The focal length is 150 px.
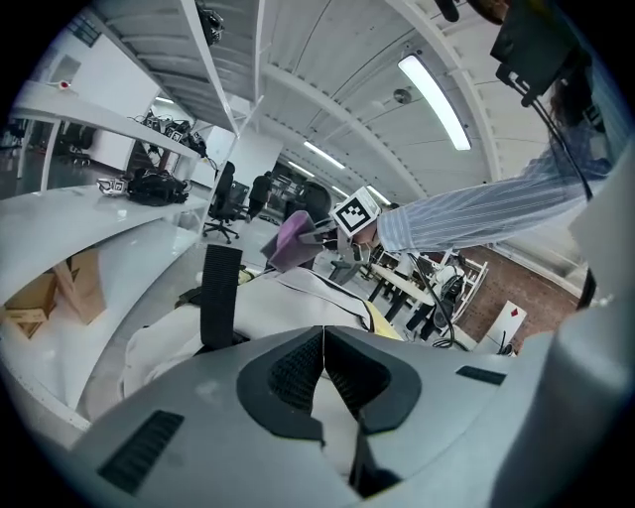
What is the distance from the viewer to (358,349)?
6.8 cm

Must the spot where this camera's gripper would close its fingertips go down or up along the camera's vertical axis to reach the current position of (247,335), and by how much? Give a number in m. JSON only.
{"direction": "down", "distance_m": 0.035}

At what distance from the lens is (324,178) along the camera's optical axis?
4.88m

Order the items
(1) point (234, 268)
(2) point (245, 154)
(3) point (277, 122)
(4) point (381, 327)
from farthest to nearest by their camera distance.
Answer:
(2) point (245, 154) > (3) point (277, 122) > (4) point (381, 327) > (1) point (234, 268)

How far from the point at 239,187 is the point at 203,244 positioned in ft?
11.46

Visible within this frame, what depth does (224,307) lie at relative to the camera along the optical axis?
3.62 inches

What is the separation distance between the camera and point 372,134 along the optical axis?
2303 mm

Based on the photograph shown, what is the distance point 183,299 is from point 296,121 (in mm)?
4325

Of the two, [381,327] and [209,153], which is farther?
[209,153]

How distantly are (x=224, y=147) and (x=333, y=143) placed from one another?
3.44 meters

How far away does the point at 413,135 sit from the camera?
72.03 inches

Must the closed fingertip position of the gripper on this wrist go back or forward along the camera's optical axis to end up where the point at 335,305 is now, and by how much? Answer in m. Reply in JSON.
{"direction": "forward", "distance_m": 0.215}

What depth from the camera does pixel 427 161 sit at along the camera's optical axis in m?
2.20

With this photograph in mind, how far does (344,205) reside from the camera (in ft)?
0.93

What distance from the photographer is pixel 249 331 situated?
0.472 ft

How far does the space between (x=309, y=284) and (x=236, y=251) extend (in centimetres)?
27.3

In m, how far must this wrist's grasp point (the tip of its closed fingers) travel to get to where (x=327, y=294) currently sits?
0.26

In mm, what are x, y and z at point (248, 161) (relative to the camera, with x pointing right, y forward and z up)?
(-2326, 4168, 2996)

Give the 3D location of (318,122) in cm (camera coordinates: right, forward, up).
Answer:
(-2.9, 267.0, 285.7)

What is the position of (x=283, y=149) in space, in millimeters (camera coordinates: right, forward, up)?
(-1222, 4321, 3444)

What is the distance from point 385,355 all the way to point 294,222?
35.7 centimetres

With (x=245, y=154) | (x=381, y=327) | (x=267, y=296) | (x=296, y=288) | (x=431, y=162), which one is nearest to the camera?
(x=267, y=296)

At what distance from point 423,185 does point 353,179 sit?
2381 millimetres

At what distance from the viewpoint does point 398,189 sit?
12.820 ft

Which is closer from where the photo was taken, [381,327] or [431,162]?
[381,327]

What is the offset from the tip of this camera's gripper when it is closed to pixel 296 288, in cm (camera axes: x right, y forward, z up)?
(-5.9, 20.3, -2.1)

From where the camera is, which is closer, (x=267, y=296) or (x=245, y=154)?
(x=267, y=296)
